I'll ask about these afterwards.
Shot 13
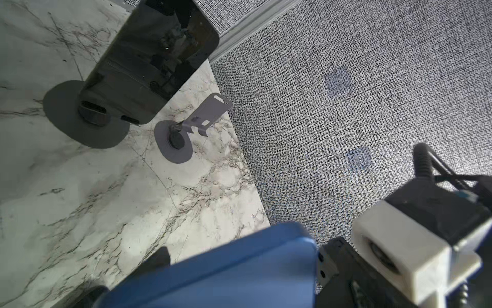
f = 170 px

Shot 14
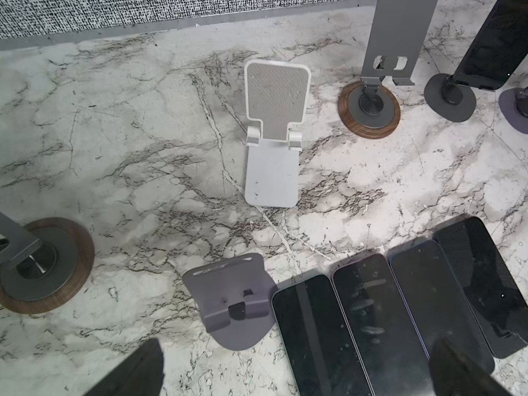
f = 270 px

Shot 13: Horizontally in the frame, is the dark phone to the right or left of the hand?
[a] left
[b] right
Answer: [a]
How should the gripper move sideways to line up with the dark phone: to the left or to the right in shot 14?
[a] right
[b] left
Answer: [a]
